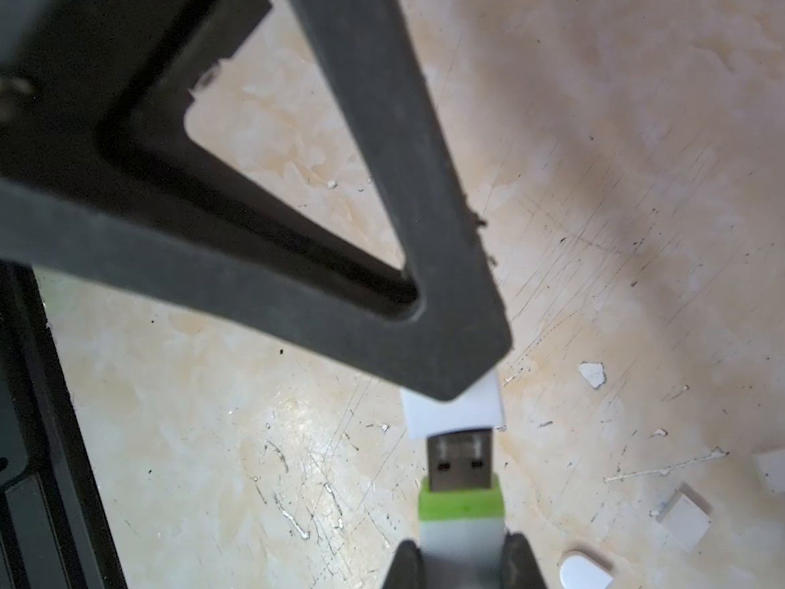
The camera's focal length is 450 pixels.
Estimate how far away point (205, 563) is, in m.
0.232
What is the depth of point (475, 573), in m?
0.089
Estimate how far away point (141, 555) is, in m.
0.236
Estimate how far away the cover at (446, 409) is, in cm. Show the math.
True size ≈ 1.7 cm
Edges: (405, 418), (501, 398)
Apparent size = √((501 − 405)² + (418 − 398)²) = 98 px
Distance from the camera = focal length × true size ÷ apparent size = 450 × 1.7 ÷ 98 = 7.8 cm
